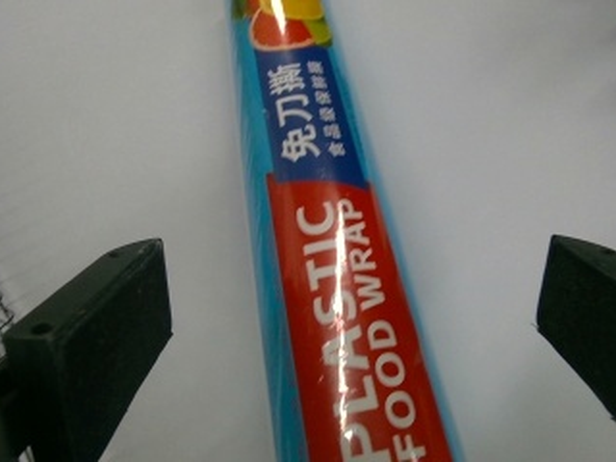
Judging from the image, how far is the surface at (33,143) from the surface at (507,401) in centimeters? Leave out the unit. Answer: 28.1
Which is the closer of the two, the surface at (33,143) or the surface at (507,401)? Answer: surface at (507,401)
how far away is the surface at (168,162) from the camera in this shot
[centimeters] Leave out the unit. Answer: 23.4
